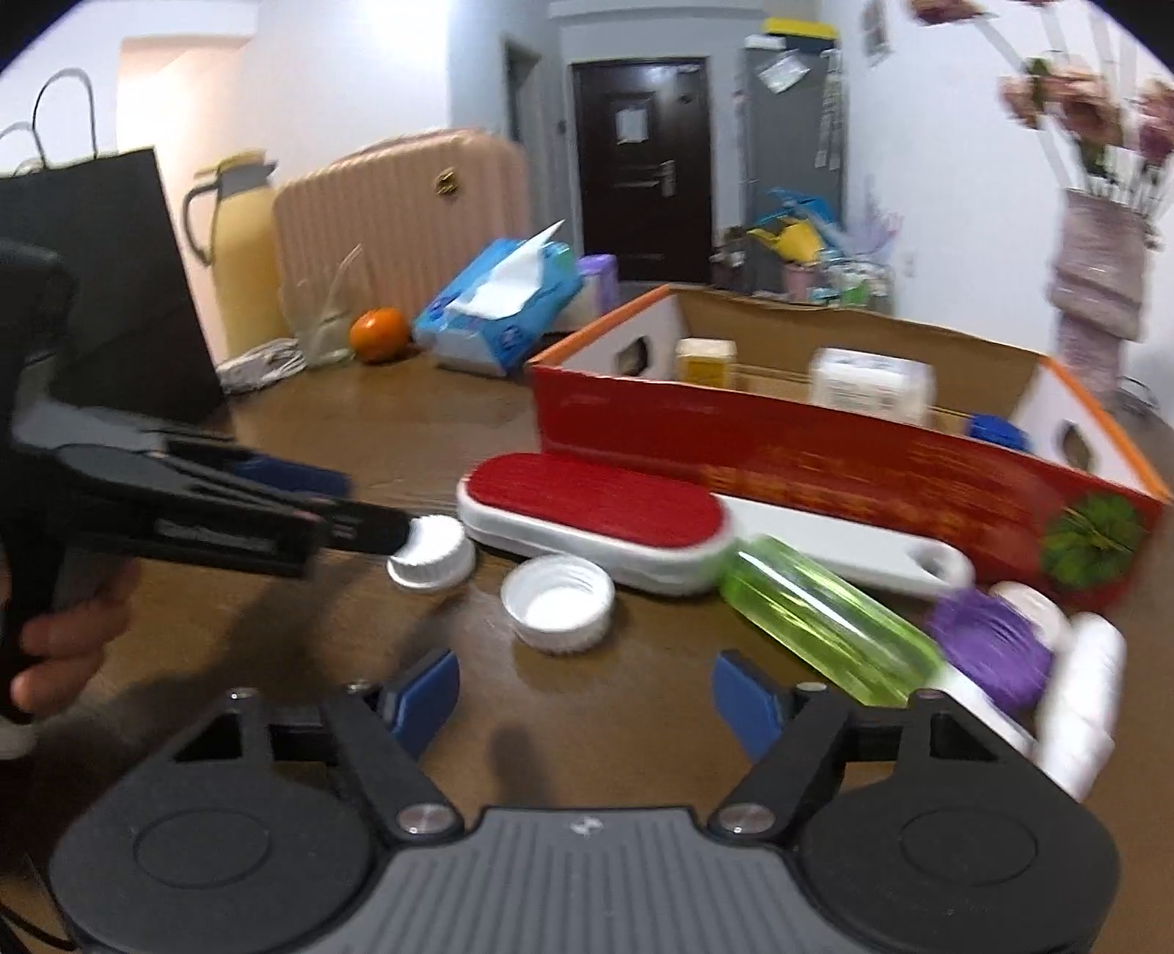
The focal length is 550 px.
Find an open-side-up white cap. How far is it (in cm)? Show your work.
Position in the image: (558, 604)
Endpoints: (502, 605), (614, 605)
Span in the image = 614 − 502 = 112 px
Actual span ≈ 4.2 cm
Depth = focal length × actual span ÷ span in the image = 550 × 4.2 ÷ 112 = 20.6 cm
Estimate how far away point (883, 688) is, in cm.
15.9
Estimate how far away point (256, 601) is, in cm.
23.5
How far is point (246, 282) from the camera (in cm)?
57.6
